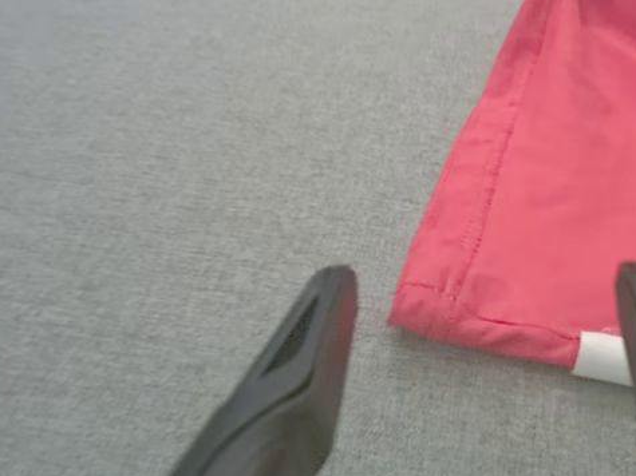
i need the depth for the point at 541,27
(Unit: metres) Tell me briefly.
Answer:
From the lens, the point at 541,27 is about 0.267 m away.
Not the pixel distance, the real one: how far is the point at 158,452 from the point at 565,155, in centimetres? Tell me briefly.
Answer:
The 3D distance between the point at 158,452 and the point at 565,155 comes to 16.2 cm.
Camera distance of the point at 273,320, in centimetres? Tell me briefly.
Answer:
The camera is separated from the point at 273,320 by 19.4 cm.
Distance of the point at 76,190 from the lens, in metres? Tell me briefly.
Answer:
The distance from the camera to the point at 76,190 is 0.234 m.
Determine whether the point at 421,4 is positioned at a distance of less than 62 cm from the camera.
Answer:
Yes.
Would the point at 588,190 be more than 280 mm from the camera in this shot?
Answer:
No.
